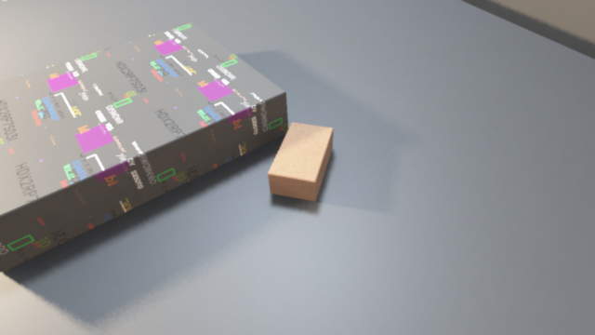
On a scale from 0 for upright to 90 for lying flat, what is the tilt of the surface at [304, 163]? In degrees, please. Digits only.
90
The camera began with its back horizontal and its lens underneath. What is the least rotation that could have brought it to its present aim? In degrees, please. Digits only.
46
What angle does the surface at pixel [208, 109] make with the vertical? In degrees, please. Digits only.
90
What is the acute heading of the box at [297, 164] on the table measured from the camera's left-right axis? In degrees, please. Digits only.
75
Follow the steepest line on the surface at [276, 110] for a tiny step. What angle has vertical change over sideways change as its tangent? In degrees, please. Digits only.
90
